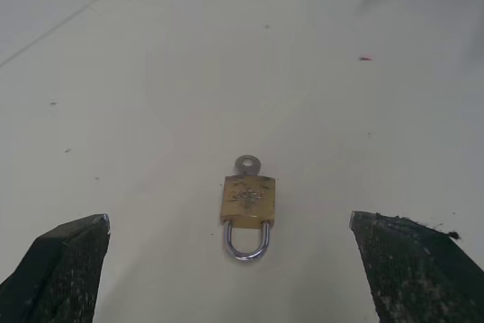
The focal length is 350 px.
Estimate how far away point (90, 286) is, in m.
0.088
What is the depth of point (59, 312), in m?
0.069
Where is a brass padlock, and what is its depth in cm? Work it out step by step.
Position in the image: (247, 208)
Endpoints: (222, 206), (274, 209)
Size in pixels = √((274 − 222)² + (209 − 206)²) = 52 px
Physical size ≈ 2.3 cm
Distance = focal length × physical size ÷ size in pixels = 350 × 2.3 ÷ 52 = 15.5 cm
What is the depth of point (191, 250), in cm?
15.3
